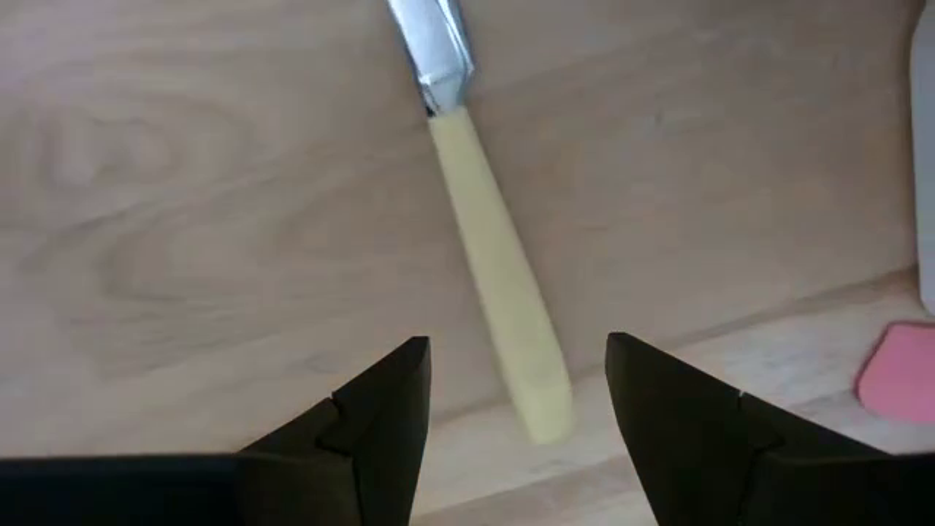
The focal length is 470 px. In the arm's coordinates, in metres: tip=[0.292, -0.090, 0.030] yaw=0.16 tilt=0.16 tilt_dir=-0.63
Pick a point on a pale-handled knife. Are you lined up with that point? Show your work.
Pale-handled knife: pixel (430, 21)
Spot straight below the gripper: (490, 275)
Offset right in the image: about -0.015 m
Offset up in the image: about 0.068 m
Image right, in the arm's axes = (cos(yaw), sin(yaw)) = (cos(0.16), sin(0.16)) = (0.987, 0.159)
Image up, in the arm's axes = (-sin(yaw), cos(yaw)) = (-0.159, 0.987)
Move = offset right * image right + offset up * image up = -0.015 * (0.987, 0.159) + 0.068 * (-0.159, 0.987) = (-0.026, 0.065) m
New position = tip + move = (0.292, -0.090) + (-0.026, 0.065) = (0.266, -0.025) m
Length of the move = sqrt((-0.026)^2 + 0.065^2) = 0.070 m
Lined up (within 0.02 m)? 0.070 >= 0.02, so no
